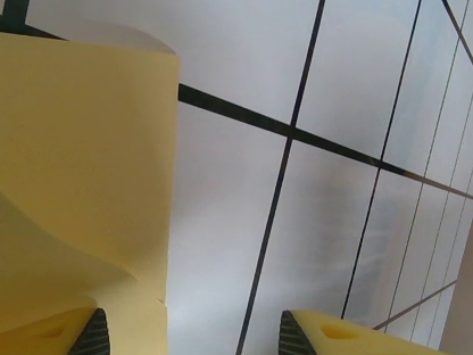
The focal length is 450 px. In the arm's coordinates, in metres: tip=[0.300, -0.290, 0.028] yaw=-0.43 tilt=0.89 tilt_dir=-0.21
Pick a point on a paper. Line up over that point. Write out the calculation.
Paper: pixel (0, 163)
Spot straight below the gripper: (130, 296)
Offset right in the image ≈ -0.027 m
Offset up in the image ≈ 0.038 m
Image right, in the arm's axes = (cos(yaw), sin(yaw)) = (cos(-0.43), sin(-0.43)) = (0.909, -0.417)
Image up, in the arm's axes = (-sin(yaw), cos(yaw)) = (0.417, 0.909)
Move = offset right × image right + offset up × image up = -0.027 × (0.909, -0.417) + 0.038 × (0.417, 0.909) = (-0.009, 0.046) m
Target = tip + move = (0.300, -0.290) + (-0.009, 0.046) = (0.291, -0.244) m
Distance to move = √((-0.009)² + 0.046²) = 0.047 m
Lined up before moving (within 0.02 m)? 0.047 ≥ 0.02, so no
